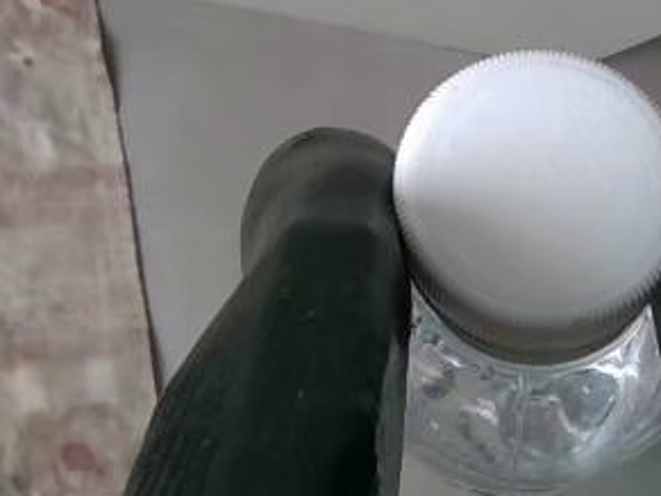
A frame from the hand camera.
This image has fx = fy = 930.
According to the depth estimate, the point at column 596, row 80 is 8.1 cm from the camera.
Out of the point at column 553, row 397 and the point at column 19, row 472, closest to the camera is the point at column 553, row 397.
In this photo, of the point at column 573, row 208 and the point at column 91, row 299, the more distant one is the point at column 91, row 299.
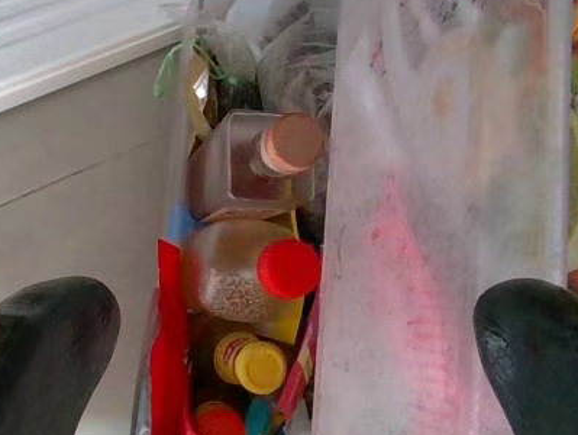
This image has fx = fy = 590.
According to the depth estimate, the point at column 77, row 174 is 61.9 cm from the camera.
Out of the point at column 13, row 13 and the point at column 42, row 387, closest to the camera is the point at column 42, row 387.
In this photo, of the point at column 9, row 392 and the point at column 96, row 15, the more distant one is the point at column 96, row 15.
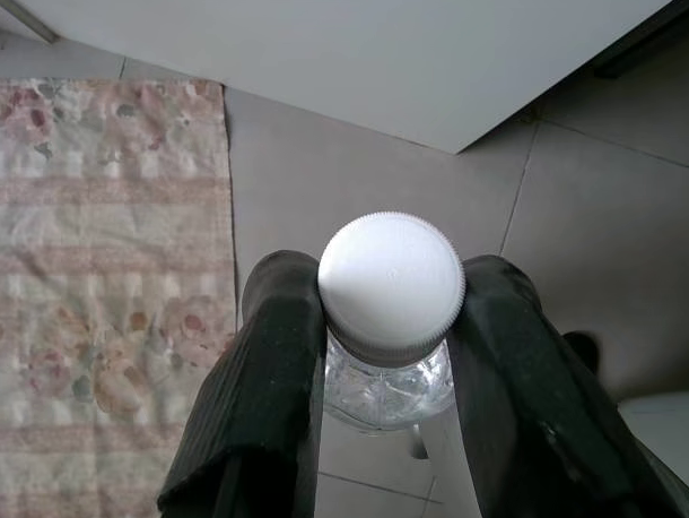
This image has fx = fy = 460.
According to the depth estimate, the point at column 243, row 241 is 63.8 cm from the camera.
